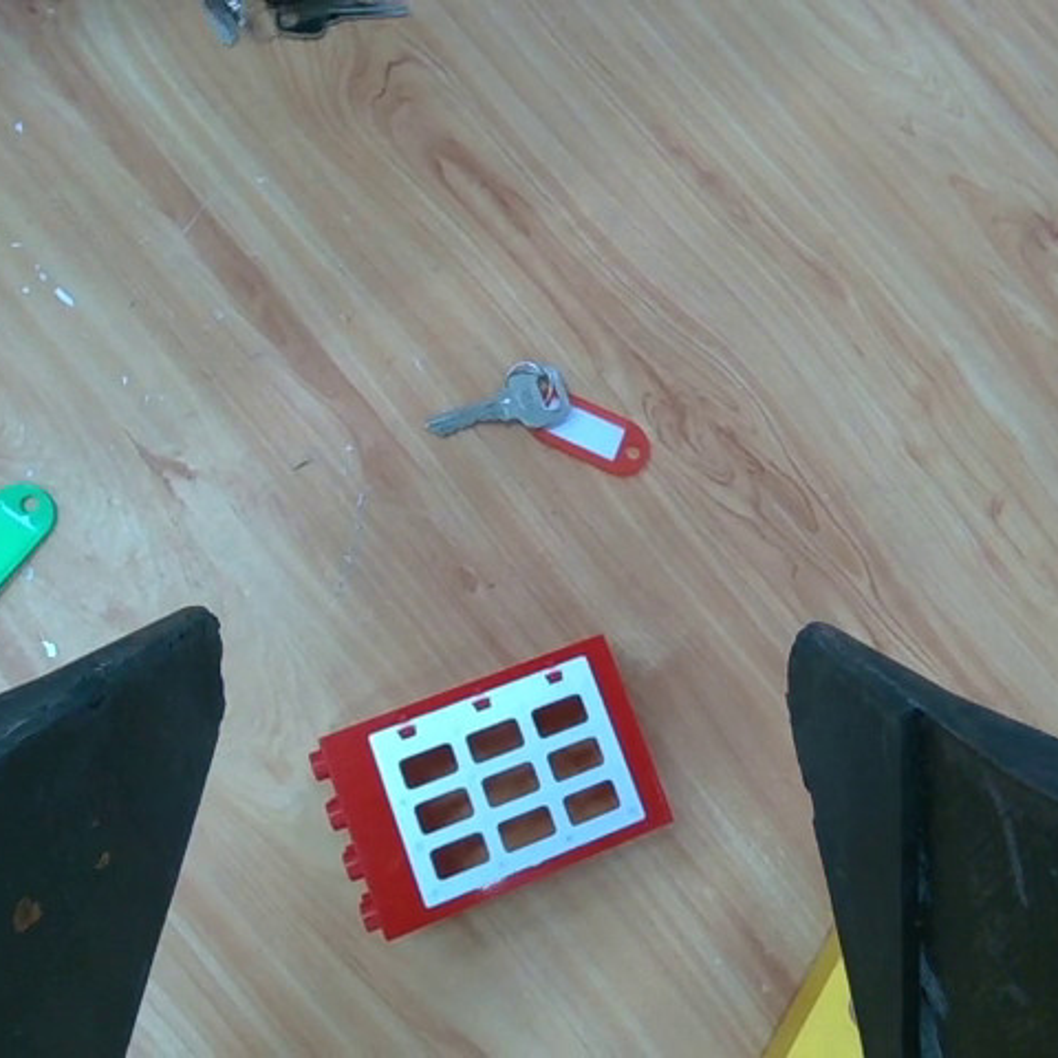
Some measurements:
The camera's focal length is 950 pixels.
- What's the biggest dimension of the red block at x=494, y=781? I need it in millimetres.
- 95 mm
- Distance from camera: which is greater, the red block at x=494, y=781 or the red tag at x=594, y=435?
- The red tag
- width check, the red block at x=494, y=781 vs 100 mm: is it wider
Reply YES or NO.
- NO
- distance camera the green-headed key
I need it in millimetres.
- 314 mm
